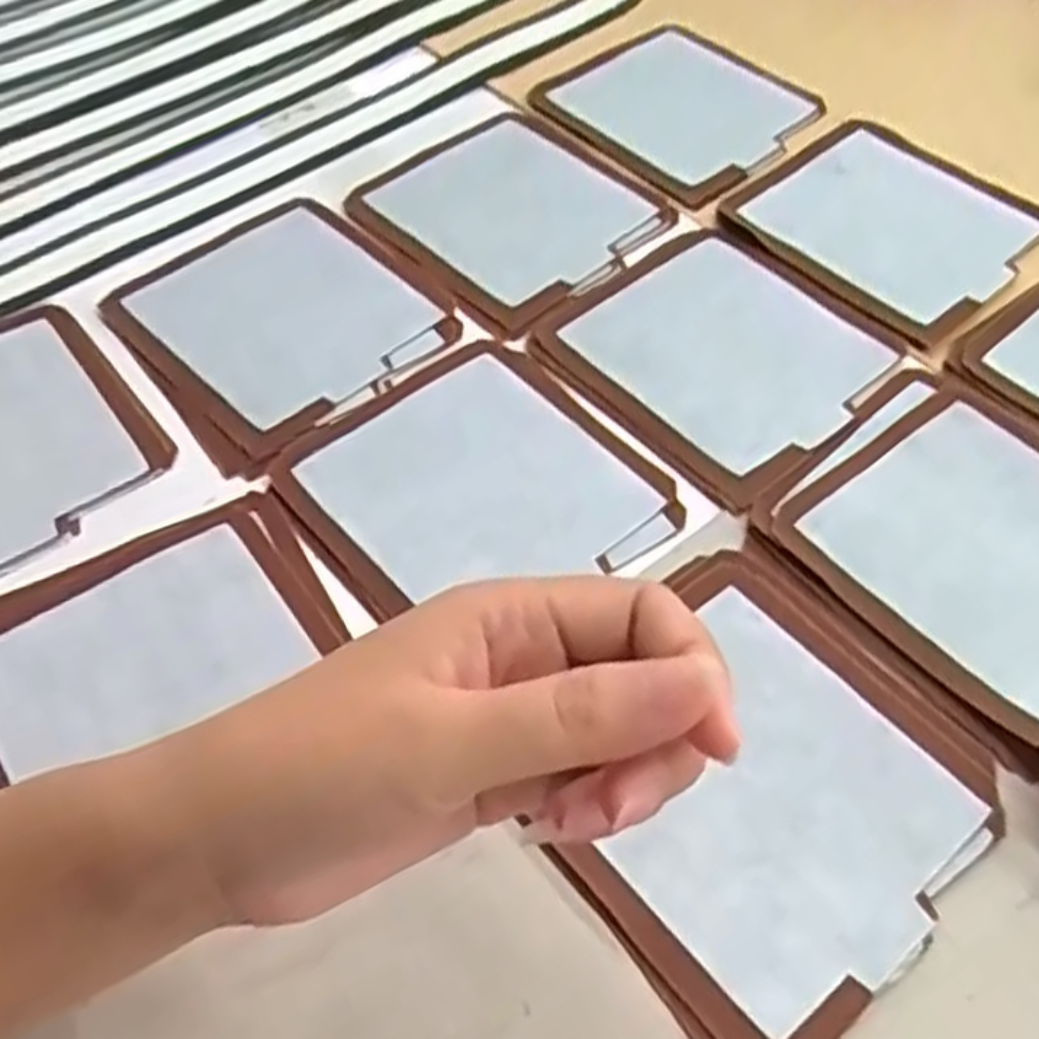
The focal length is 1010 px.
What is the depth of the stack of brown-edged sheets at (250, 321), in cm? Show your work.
Edges: (171, 404), (377, 244)
Actual size: about 12.3 cm
Size in the image = sqrt((377 - 171)^2 + (404 - 244)^2) = 261 px
Depth = focal length * actual size / size in the image = 1010 * 12.3 / 261 = 47.6 cm
